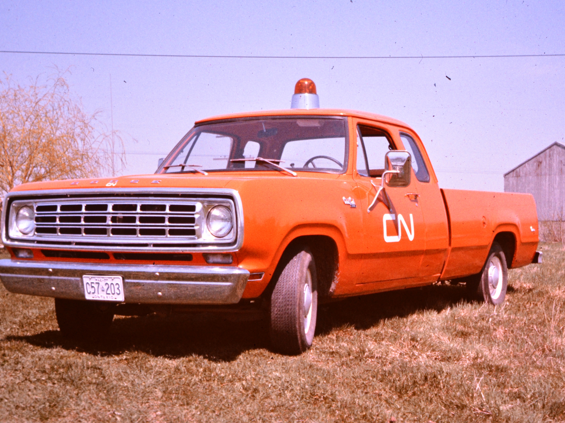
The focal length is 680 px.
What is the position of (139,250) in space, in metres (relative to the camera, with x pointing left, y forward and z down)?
(0.91, 4.34, 0.25)

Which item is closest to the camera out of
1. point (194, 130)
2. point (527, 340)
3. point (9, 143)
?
point (527, 340)

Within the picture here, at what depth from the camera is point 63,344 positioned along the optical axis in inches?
198

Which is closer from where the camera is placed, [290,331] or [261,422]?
[261,422]

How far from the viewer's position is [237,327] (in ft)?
19.6

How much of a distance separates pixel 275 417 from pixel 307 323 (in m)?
1.54

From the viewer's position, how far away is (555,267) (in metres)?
11.5

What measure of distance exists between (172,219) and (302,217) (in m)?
0.90

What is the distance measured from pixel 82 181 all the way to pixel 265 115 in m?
1.85

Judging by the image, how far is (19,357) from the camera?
450 cm

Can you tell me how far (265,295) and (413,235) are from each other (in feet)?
5.93

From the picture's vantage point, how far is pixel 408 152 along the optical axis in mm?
5448

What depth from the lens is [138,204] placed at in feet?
14.4

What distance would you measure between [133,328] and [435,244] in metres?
2.86

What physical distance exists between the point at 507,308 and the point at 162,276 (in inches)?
171

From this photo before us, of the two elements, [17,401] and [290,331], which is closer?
[17,401]

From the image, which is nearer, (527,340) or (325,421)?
(325,421)

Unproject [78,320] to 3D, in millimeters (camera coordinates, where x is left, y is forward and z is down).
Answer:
(1561, 5213, 833)

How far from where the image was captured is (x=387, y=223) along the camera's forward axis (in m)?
5.66

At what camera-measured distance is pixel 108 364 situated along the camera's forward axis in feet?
14.3

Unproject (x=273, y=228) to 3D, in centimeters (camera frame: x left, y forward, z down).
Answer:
(6, 442, 11)

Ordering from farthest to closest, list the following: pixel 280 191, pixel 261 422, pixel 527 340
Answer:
1. pixel 527 340
2. pixel 280 191
3. pixel 261 422

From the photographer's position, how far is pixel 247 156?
5.92 meters
